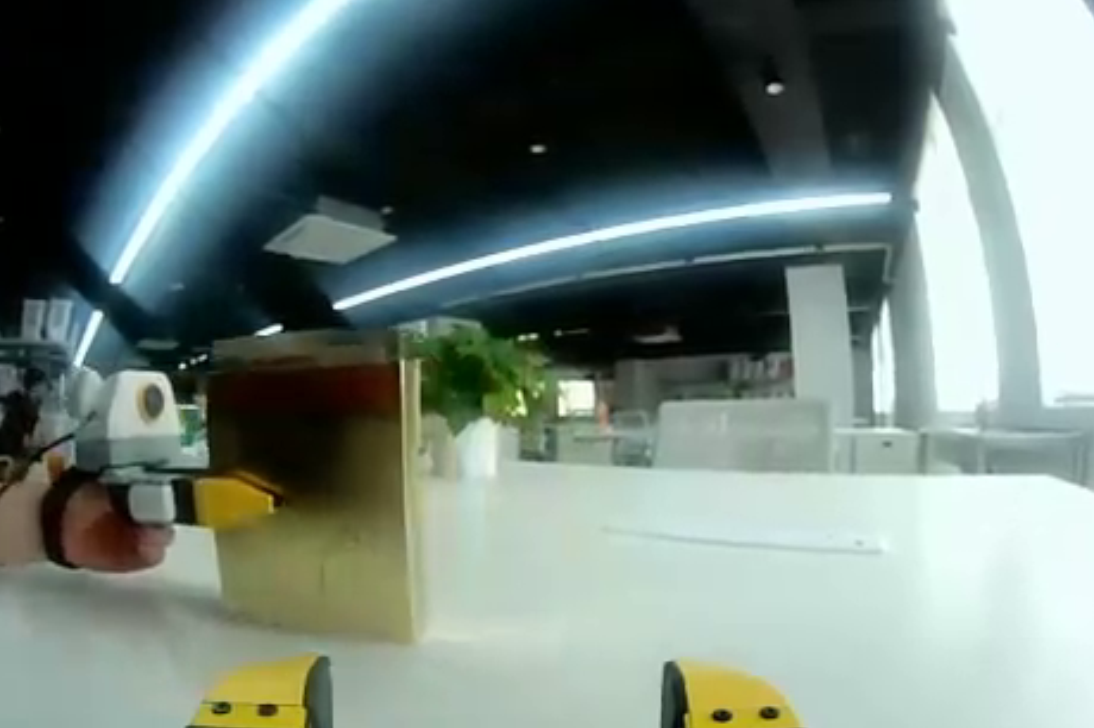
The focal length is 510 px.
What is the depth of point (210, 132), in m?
2.298
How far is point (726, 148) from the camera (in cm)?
288.7
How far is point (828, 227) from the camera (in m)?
3.759
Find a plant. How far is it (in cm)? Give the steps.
Position in the image: (476, 374)
Edges: (470, 327), (490, 418)
Apparent size = sqrt((490 - 470)^2 + (418 - 327)^2) = 93 px
Physical size ≈ 17.9 cm
Distance = focal length * physical size / apparent size = 510 * 17.9 / 93 = 98.2 cm
